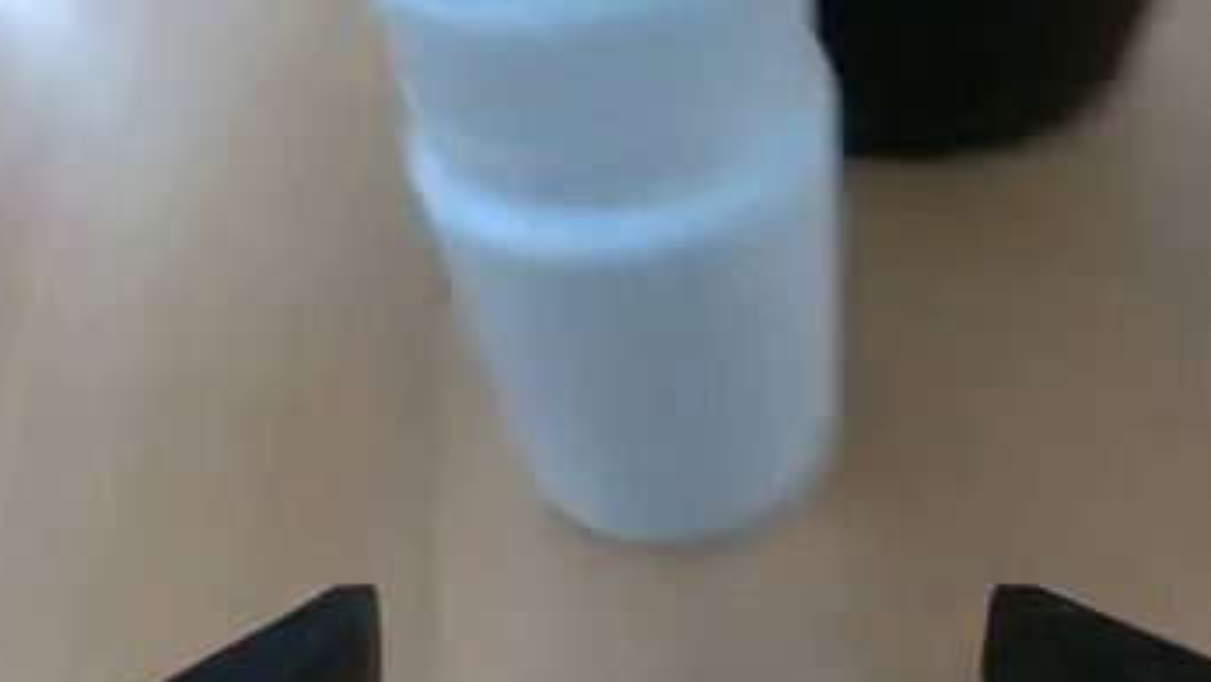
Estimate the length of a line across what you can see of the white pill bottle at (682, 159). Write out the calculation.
Real size ≈ 3.8 cm
Edge pixels: (422, 195), (838, 139)
Size in the image = √((838 - 422)² + (195 - 139)²) = 420 px
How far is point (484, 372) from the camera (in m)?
0.16
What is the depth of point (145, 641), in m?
0.14
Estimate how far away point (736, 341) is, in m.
0.11
